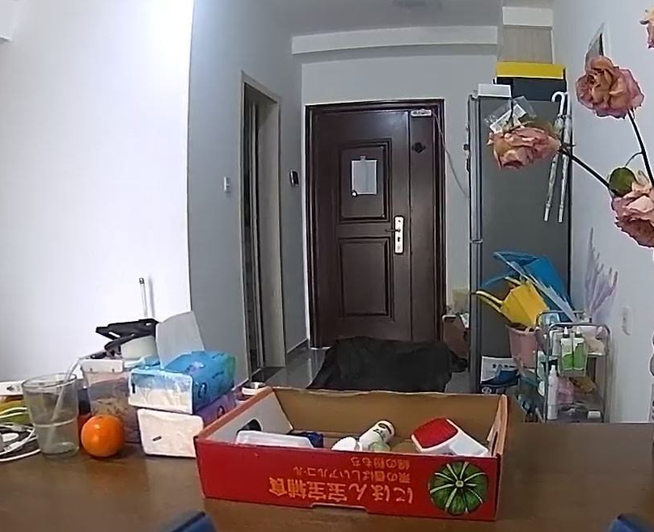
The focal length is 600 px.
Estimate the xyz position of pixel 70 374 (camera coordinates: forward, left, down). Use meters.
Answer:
(0.827, 0.383, 0.144)

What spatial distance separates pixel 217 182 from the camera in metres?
3.493

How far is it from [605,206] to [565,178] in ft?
2.741

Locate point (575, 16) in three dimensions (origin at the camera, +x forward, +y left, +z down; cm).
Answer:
(277.5, -122.5, -136.0)

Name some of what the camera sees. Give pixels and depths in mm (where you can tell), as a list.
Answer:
- small white bottle [377,436]
- red box [352,480]: 574 mm

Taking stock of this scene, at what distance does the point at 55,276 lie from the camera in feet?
10.721

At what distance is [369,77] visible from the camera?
498.1 centimetres

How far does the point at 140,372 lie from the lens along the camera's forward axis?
2.509 feet

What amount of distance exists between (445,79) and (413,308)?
1967 mm

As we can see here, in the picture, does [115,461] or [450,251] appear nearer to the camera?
[115,461]

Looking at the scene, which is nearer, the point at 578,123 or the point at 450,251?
the point at 578,123

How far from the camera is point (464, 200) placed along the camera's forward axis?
4912mm

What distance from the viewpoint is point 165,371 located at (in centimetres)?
76.0

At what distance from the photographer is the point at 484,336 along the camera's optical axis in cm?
322.9

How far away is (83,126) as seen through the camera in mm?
3184

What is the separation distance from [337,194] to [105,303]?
8.107 ft

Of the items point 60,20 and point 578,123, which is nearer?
point 578,123

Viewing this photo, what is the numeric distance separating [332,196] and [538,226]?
7.565ft
